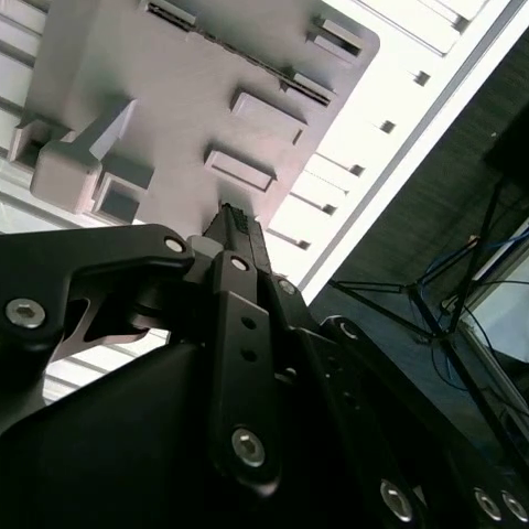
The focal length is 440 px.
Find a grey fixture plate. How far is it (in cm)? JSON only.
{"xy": [222, 131], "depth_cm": 33.7}
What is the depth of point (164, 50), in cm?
30.9
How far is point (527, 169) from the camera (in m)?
1.072
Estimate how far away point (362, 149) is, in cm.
34.7
